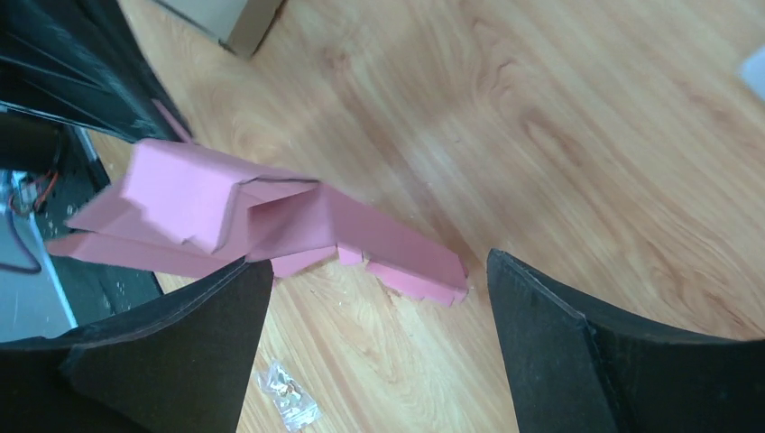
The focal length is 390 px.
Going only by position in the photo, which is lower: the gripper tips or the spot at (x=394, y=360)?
the spot at (x=394, y=360)
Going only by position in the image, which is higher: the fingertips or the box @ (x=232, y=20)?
the box @ (x=232, y=20)
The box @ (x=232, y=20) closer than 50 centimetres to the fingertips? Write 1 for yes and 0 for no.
1
